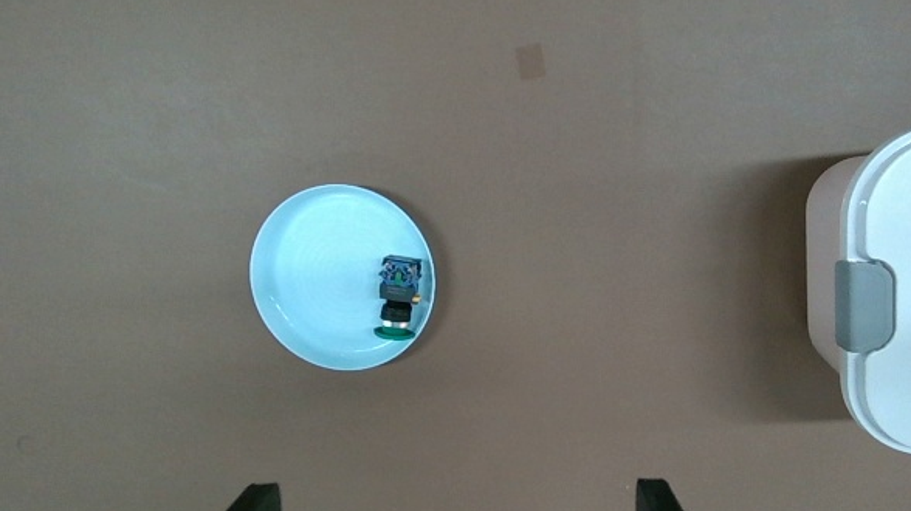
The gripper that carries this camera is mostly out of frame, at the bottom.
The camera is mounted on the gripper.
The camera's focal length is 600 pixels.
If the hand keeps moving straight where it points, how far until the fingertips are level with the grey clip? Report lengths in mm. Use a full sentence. Along the tool axis, the grey clip sits beyond the tool tip by 254mm.
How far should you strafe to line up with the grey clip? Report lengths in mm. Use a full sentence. For the fingers to line up with the grey clip, the hand should shift 264mm right.
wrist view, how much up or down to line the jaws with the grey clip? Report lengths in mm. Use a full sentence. For the arm to point straight at the grey clip, its up/down shift in the gripper's own frame is 12mm up.
